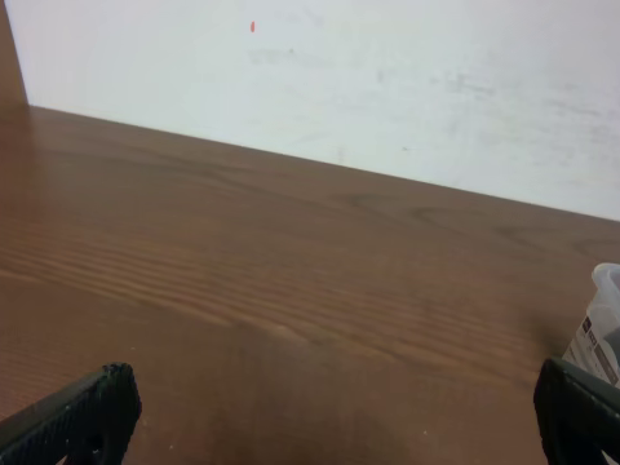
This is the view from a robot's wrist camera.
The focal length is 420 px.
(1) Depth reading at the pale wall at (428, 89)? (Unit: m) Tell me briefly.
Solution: It's roughly 0.550 metres from the lens.
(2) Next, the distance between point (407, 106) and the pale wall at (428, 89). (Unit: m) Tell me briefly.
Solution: Close to 0.034 metres.
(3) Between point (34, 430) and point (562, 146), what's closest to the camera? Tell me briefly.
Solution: Going with point (34, 430).
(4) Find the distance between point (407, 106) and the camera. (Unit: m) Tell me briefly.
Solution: Approximately 0.566 metres.
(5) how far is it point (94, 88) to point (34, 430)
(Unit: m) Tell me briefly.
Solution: Best guess: 0.687 metres.
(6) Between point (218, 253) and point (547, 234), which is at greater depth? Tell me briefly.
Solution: Point (547, 234).
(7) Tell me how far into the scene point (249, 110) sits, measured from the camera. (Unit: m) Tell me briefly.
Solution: The camera is 0.611 metres from point (249, 110).
